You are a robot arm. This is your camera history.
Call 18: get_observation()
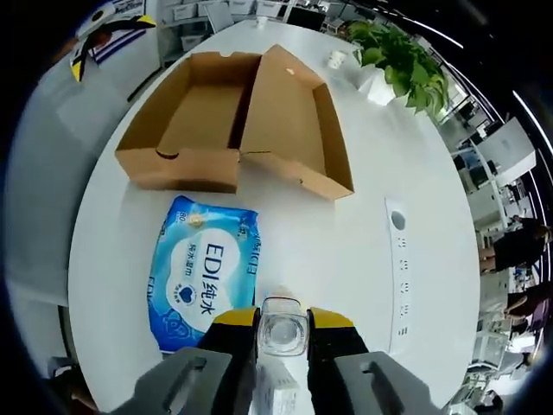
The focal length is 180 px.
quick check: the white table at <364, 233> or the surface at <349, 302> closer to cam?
The surface at <349, 302>
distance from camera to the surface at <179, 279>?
~15.8 centimetres
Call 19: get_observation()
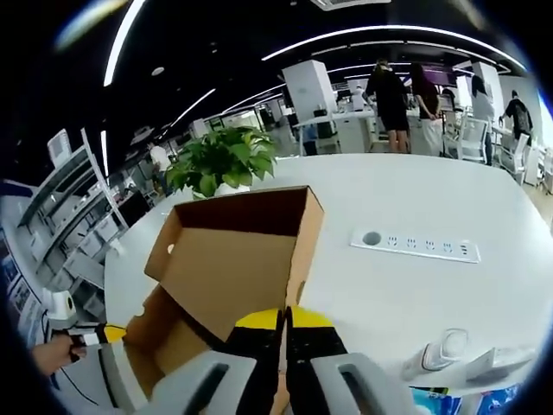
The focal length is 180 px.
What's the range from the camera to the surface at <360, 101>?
~383.6 centimetres
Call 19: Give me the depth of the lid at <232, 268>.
~20.3 centimetres
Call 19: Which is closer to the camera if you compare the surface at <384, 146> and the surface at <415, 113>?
The surface at <415, 113>
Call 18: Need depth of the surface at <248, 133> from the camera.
~17.1 centimetres
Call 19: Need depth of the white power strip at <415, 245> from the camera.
~29.2 centimetres
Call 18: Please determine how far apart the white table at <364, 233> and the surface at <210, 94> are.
~40.4 centimetres
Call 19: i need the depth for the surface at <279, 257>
~17.9 centimetres
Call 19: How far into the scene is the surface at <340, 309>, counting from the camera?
~25.3 centimetres
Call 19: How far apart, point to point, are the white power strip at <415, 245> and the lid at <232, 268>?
~33.2 centimetres
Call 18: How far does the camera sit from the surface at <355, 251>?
~26.2 centimetres
